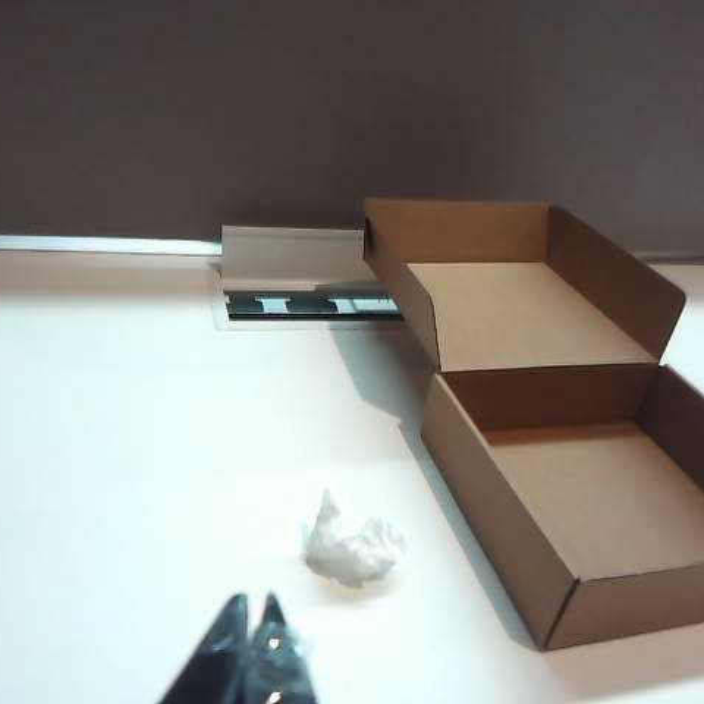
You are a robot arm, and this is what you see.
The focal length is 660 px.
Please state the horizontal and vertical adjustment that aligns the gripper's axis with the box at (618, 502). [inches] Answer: Right 8.7 in / down 9.6 in.
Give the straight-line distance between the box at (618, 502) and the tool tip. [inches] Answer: Roughly 17.6 in.
